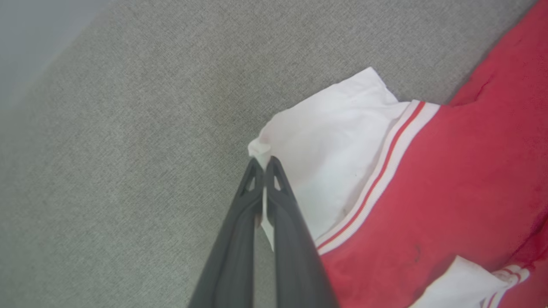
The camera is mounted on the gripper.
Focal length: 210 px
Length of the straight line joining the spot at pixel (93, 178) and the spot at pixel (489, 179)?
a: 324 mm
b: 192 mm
a
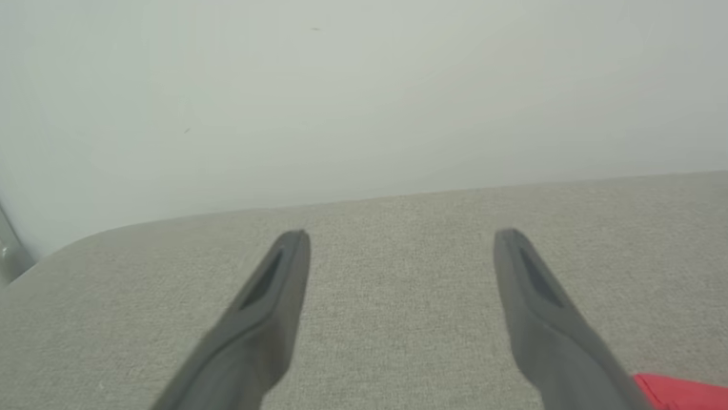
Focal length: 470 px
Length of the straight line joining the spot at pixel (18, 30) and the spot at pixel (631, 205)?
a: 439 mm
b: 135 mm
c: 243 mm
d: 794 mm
d
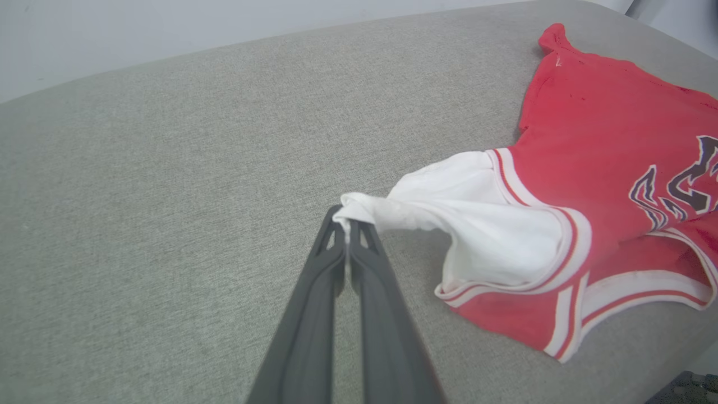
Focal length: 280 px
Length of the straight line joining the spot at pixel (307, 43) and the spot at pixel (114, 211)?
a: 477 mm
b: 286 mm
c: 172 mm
b
